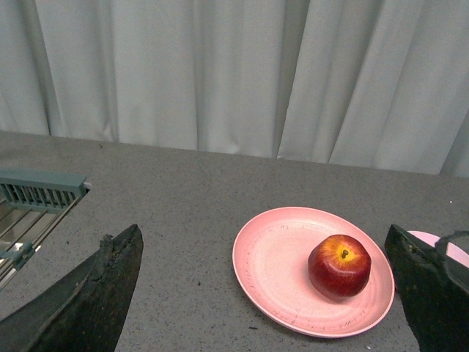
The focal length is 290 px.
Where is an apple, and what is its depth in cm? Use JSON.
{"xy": [339, 263], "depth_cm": 36.5}
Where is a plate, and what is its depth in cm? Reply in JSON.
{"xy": [274, 245], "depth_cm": 47.6}
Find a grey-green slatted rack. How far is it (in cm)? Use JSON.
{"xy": [37, 198], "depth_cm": 63.8}
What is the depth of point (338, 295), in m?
0.367
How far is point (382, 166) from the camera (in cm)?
72.0
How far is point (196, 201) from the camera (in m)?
0.574
